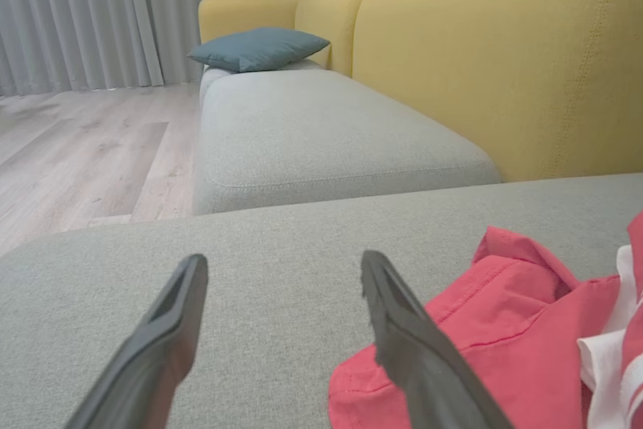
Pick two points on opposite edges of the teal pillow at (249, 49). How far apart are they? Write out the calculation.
Real size: about 66.0 cm
Edge pixels: (188, 56), (329, 42)
Size in the image = sqrt((329 - 188)^2 + (56 - 42)^2) = 142 px
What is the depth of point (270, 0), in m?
2.62
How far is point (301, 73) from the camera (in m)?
1.52
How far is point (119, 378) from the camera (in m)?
0.07
